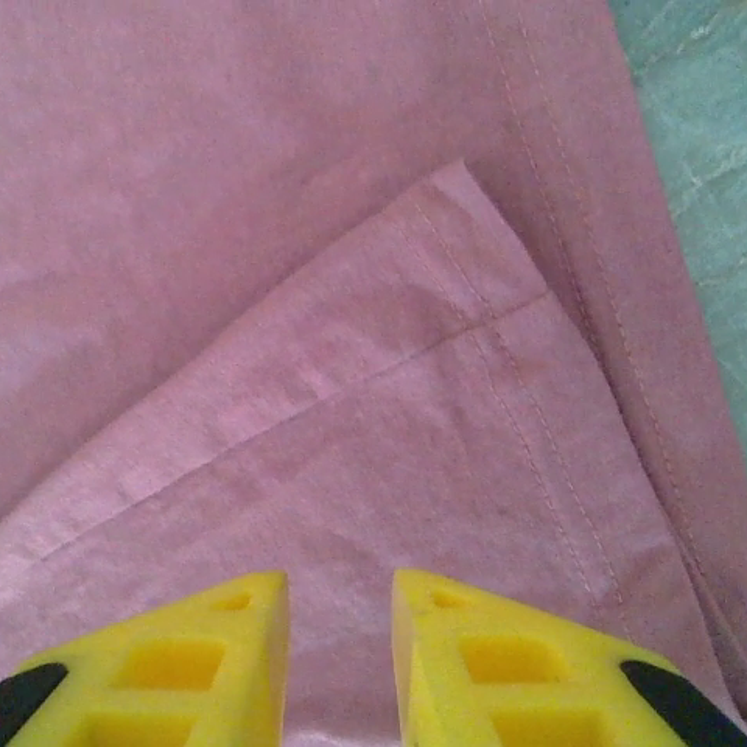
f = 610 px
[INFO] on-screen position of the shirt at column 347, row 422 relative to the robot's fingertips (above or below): above
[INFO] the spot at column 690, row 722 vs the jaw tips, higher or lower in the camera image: lower
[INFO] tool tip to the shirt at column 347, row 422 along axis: 61 millimetres
